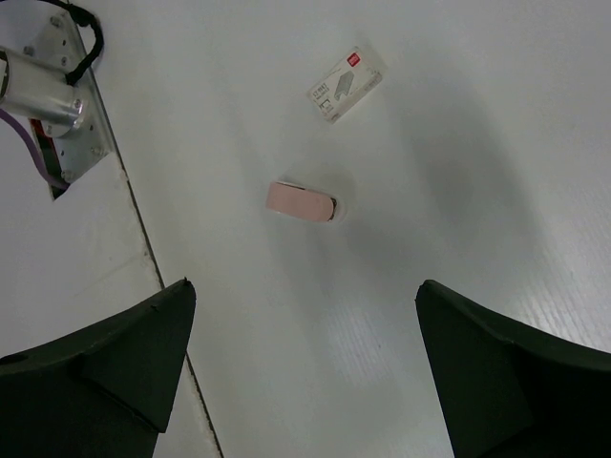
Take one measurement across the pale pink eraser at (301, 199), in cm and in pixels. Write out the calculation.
Actual span ≈ 2.2 cm
Endpoints: (297, 216), (304, 189)
Span in pixels = √((304 - 297)² + (216 - 189)²) = 28 px
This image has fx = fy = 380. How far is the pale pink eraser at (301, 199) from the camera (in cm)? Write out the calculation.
Depth = focal length · actual span / span in pixels = 380 · 2.2 / 28 = 29.9 cm
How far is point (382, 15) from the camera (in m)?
0.296
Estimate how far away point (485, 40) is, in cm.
26.5
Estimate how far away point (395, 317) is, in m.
0.296
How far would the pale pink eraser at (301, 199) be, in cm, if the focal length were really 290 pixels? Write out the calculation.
Depth = focal length · actual span / span in pixels = 290 · 2.2 / 28 = 22.8 cm
